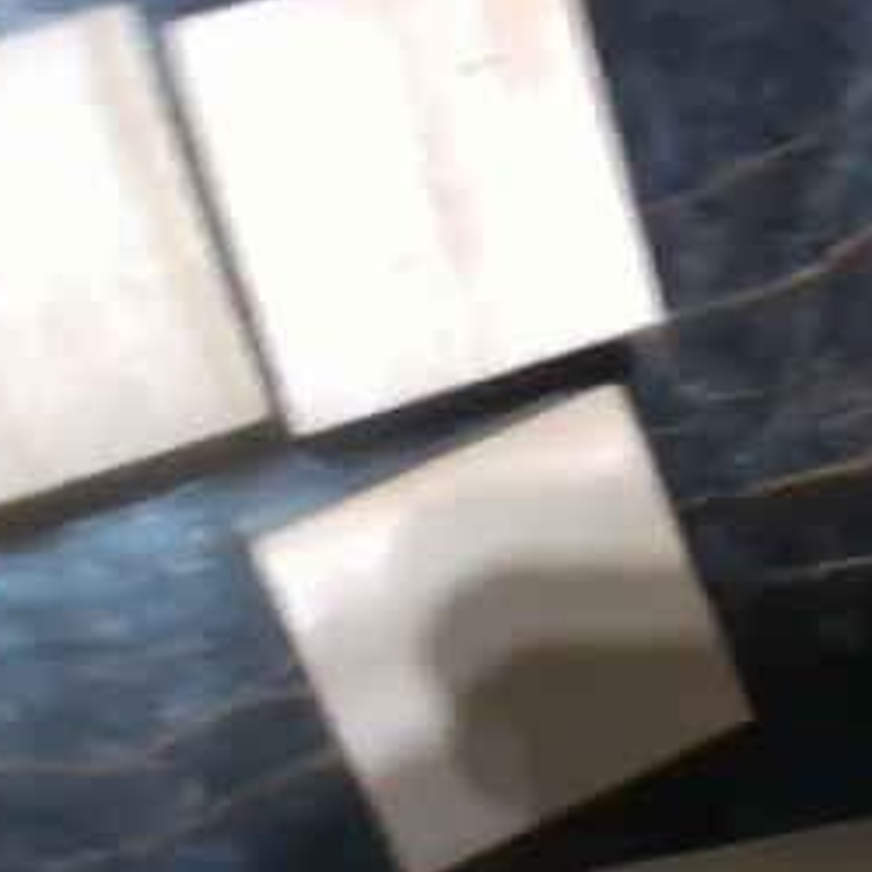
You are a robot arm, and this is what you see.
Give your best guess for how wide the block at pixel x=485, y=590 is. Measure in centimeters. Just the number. 6.0
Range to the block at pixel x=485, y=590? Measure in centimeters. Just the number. 24.2
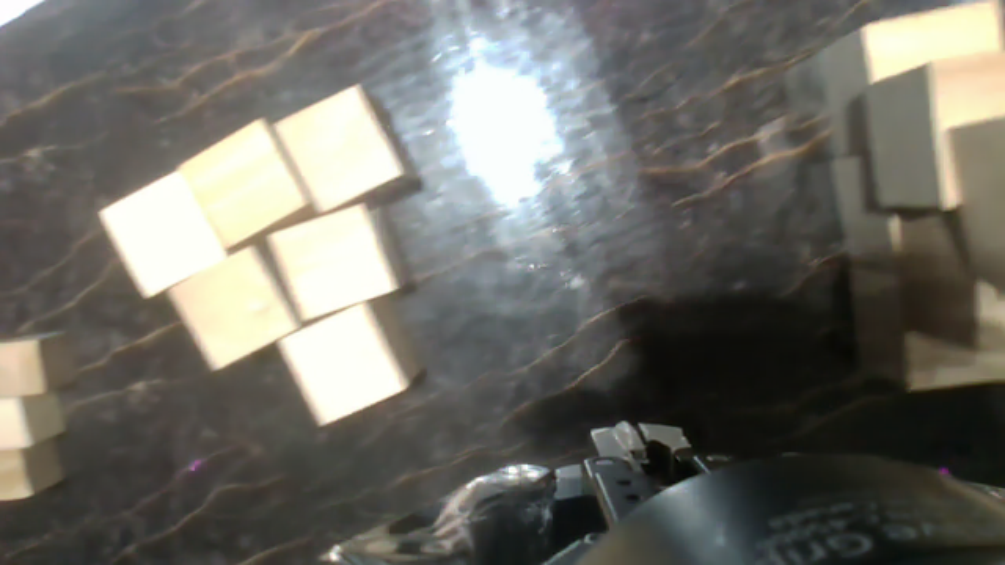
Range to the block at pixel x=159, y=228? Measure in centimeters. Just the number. 36.3
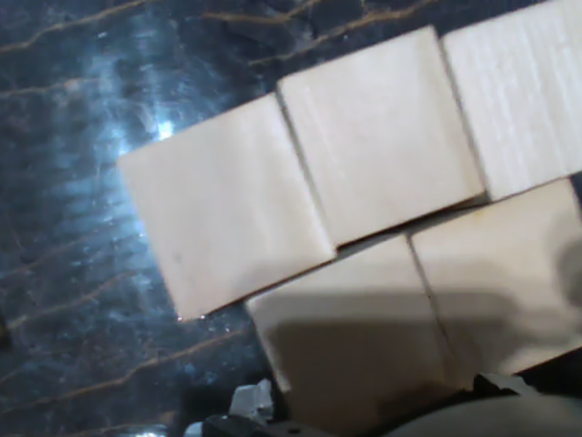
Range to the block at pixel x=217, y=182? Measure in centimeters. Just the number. 21.1
